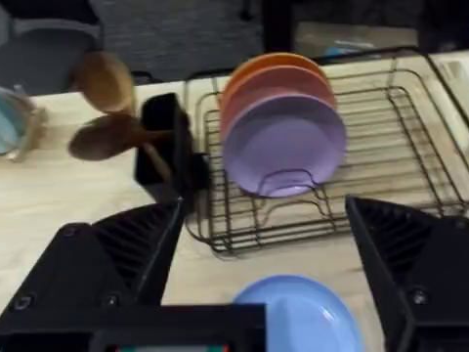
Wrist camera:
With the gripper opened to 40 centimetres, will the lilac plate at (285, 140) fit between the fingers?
yes
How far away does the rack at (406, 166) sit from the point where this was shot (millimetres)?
roughly 575 millimetres
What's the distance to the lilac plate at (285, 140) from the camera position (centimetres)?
roughly 50.9 centimetres
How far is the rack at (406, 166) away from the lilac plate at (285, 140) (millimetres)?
roughly 214 millimetres
